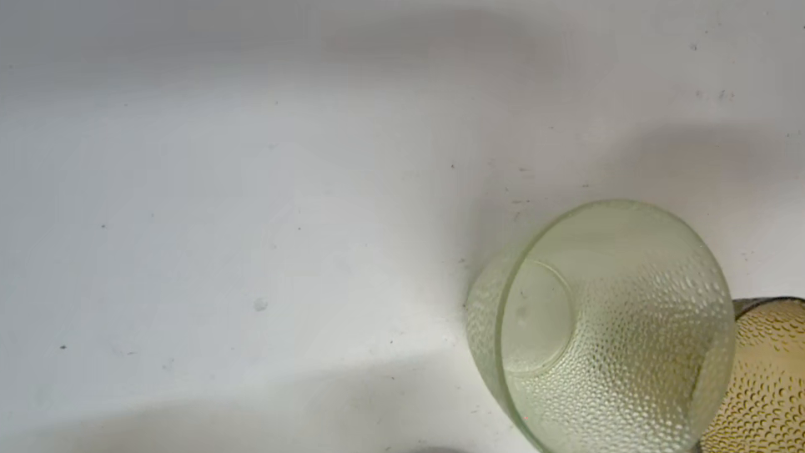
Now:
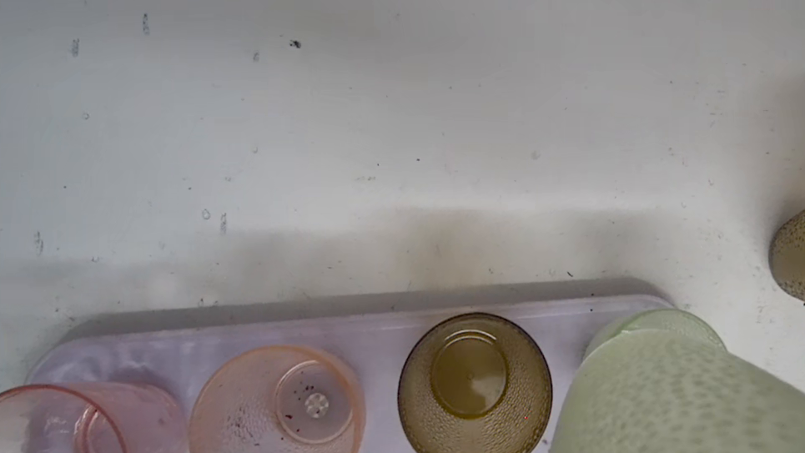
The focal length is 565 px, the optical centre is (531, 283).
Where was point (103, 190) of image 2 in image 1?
out of view
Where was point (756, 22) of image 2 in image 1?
[560, 67]
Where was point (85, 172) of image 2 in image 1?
out of view
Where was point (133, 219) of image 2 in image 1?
out of view
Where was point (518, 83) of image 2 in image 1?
[218, 203]
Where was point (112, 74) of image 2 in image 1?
out of view
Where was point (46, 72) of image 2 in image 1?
out of view
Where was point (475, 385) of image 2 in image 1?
out of view
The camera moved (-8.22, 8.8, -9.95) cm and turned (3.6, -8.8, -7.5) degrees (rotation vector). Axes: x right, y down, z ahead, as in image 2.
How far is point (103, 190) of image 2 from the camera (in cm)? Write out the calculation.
In image 1: out of view, so can't triangulate
Depth by eye ≈ 32.3 cm
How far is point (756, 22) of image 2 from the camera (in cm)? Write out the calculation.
In image 1: (560, 67)
Lens distortion: small, but non-square pixels can throw off triangulation
Depth by eye ≈ 38.3 cm
